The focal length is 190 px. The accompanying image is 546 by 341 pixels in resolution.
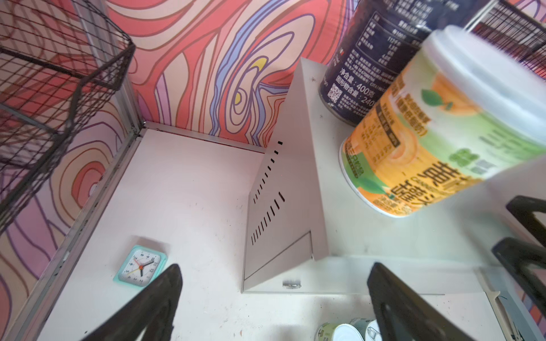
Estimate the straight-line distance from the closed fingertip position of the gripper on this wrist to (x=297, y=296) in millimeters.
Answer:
386

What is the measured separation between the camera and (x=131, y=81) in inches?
18.30

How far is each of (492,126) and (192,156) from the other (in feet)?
1.77

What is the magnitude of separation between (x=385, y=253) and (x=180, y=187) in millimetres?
455

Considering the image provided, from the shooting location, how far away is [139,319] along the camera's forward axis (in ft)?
0.22

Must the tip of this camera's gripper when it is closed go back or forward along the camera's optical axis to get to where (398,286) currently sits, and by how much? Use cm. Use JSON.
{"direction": "back", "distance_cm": 1.7}

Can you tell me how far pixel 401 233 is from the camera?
134 millimetres

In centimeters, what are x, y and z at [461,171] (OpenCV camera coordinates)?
(9.4, 0.2, 9.6)

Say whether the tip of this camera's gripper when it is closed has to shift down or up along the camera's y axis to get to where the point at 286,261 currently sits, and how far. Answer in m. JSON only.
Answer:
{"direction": "down", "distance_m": 0.029}

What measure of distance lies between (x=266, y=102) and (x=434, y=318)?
499 millimetres

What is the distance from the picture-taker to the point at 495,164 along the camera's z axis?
3.49 inches

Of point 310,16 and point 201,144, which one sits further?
point 201,144

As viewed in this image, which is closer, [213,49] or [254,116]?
[213,49]

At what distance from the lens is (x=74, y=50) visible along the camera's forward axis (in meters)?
0.34

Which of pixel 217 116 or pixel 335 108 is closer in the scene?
pixel 335 108

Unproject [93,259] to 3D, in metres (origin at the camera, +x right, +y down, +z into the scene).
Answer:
(-0.332, 0.157, 0.348)

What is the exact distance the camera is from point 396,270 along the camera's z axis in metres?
0.14

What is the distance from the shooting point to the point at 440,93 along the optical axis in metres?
0.09

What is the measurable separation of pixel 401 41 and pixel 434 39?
39 millimetres

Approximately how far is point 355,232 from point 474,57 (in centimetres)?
9.9

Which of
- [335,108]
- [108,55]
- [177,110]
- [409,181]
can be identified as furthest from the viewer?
[177,110]

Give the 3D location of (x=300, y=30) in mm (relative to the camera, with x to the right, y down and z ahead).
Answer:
(52, -258, 385)

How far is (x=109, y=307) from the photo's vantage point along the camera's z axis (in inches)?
12.68

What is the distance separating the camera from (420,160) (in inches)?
4.04

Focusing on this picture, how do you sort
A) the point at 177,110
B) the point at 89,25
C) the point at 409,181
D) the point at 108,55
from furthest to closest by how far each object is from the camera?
the point at 177,110
the point at 108,55
the point at 89,25
the point at 409,181

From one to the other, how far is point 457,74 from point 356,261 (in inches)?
4.14

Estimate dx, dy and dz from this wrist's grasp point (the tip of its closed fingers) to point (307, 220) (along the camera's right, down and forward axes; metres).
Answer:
(0.026, -0.014, 0.050)
